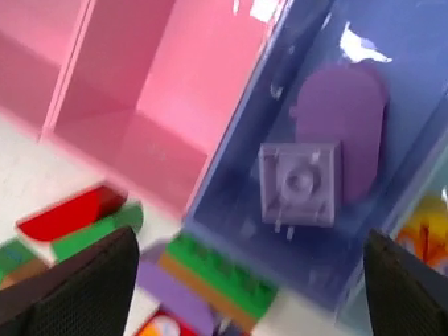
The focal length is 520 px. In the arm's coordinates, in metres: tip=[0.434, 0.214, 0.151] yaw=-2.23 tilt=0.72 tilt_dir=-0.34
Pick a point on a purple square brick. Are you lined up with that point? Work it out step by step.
Purple square brick: at (299, 173)
Going straight down, the gripper lands at: (306, 183)
Gap right in the picture ≈ -0.003 m
Gap up in the picture ≈ 0.004 m
Picture right, in the arm's axes = (cos(yaw), sin(yaw)) = (cos(-2.23), sin(-2.23)) = (-0.612, -0.790)
Picture up, in the arm's axes = (-sin(yaw), cos(yaw)) = (0.790, -0.612)
Move = gap right × picture right + gap up × picture up = -0.003 × (-0.612, -0.790) + 0.004 × (0.790, -0.612) = (0.005, 0.000) m
New position = tip + move = (0.434, 0.214) + (0.005, 0.000) = (0.439, 0.214) m
Length of the move = √(0.005² + 0.000²) = 0.005 m
Lined up (within 0.02 m)? 0.005 < 0.02, so yes
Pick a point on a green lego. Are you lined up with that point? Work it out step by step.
Green lego: at (131, 214)
Going straight down, the gripper lands at: (306, 183)
Gap right in the picture ≈ -0.112 m
Gap up in the picture ≈ -0.035 m
Picture right, in the arm's axes = (cos(yaw), sin(yaw)) = (cos(-2.23), sin(-2.23)) = (-0.612, -0.790)
Picture up, in the arm's axes = (-sin(yaw), cos(yaw)) = (0.790, -0.612)
Move = gap right × picture right + gap up × picture up = -0.112 × (-0.612, -0.790) + (-0.035) × (0.790, -0.612) = (0.041, 0.110) m
New position = tip + move = (0.434, 0.214) + (0.041, 0.110) = (0.475, 0.324) m
Length of the move = √(0.041² + 0.110²) = 0.117 m
Lined up (within 0.02 m)? 0.117 ≥ 0.02, so no
